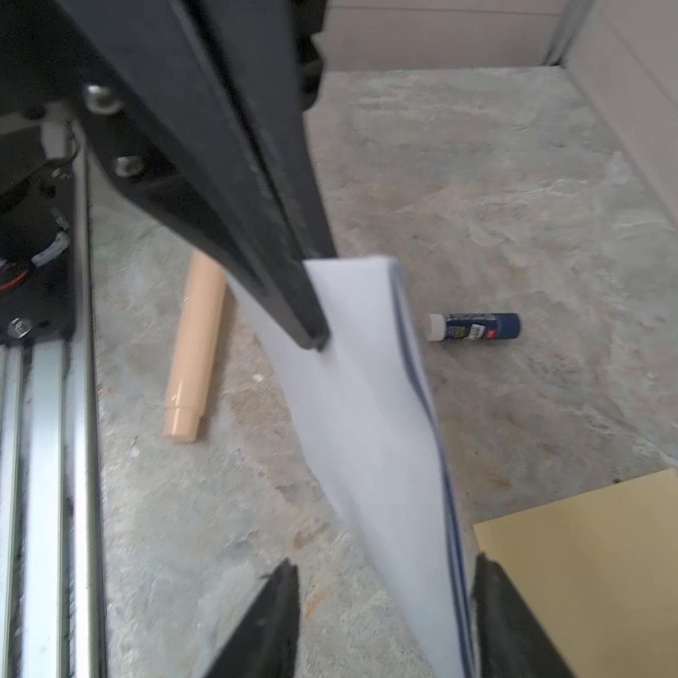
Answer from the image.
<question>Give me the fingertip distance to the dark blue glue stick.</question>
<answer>354 mm</answer>
